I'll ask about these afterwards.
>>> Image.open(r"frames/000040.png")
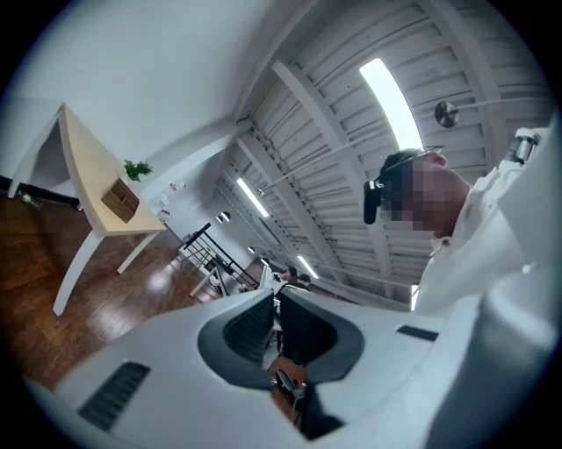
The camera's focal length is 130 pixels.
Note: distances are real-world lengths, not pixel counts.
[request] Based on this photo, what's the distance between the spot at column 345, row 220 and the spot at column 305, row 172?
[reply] around 1.18 meters
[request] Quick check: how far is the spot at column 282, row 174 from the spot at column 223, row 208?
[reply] around 2.98 meters
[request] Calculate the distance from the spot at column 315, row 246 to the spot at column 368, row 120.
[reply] around 2.61 meters
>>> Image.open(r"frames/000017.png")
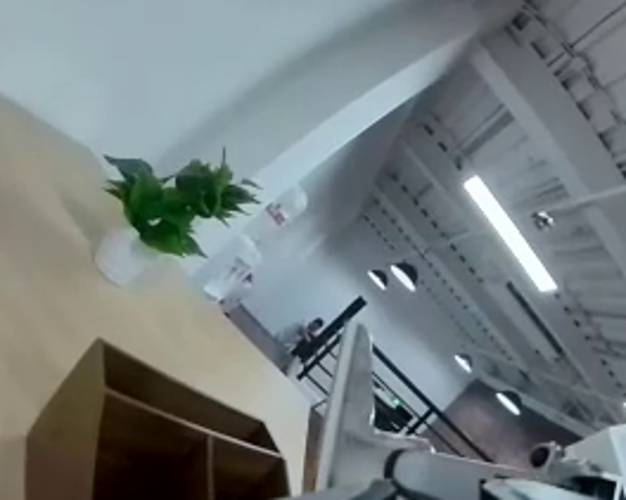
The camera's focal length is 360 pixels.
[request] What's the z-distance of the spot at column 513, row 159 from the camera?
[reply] around 2.63 meters
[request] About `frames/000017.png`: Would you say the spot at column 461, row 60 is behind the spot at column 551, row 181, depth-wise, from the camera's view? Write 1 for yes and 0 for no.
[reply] 0
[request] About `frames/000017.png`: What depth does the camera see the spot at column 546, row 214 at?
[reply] around 1.95 meters
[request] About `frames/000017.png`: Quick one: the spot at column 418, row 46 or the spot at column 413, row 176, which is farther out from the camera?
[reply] the spot at column 413, row 176
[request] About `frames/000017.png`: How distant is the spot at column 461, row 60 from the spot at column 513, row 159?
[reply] around 1.08 meters
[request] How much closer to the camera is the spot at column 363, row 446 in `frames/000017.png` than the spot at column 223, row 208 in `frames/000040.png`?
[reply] 4.46 meters
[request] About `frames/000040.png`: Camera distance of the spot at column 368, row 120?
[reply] around 1.08 meters
